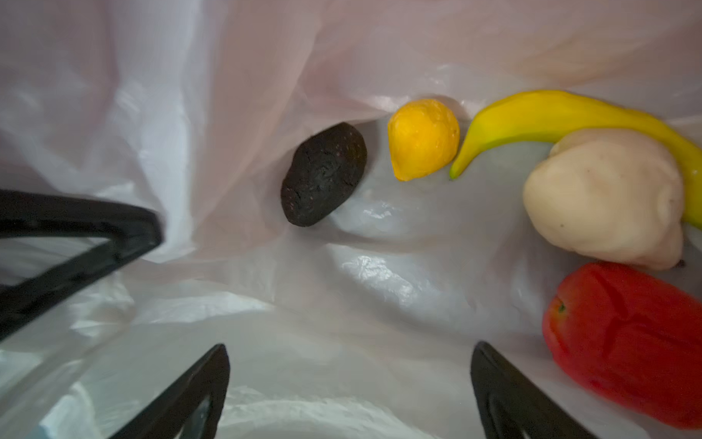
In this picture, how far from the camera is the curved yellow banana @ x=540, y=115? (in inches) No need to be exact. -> 7
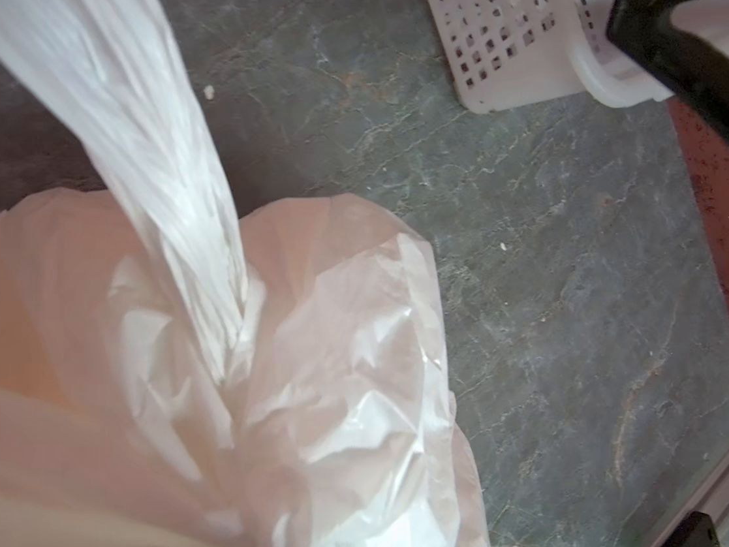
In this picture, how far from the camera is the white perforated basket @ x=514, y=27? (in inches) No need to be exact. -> 11
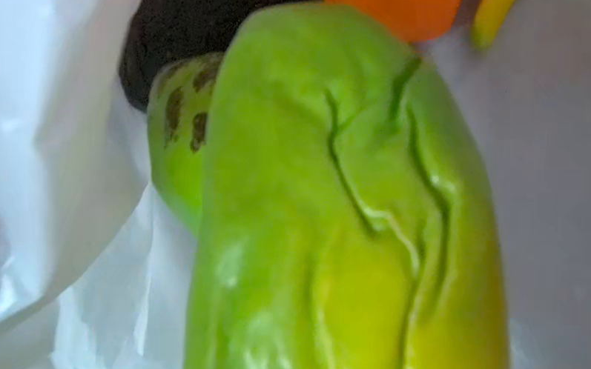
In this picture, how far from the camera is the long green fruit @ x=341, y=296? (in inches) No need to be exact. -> 3
